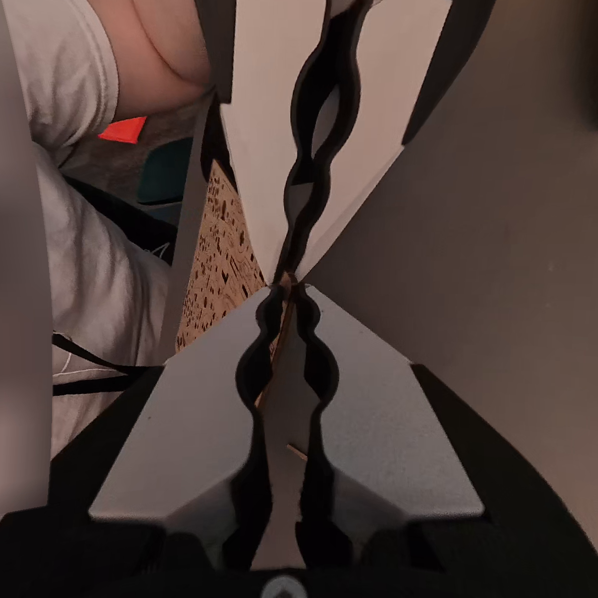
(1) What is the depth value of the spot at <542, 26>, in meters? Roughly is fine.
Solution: ~0.28 m
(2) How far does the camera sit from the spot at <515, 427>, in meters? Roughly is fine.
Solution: ~0.22 m
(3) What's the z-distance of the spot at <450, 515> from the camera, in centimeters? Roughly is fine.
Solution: ~6 cm
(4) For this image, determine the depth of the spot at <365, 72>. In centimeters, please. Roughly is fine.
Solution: ~13 cm
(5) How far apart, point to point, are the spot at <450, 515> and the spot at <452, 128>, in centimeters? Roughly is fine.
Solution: ~28 cm
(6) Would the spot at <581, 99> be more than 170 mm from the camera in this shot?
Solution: yes
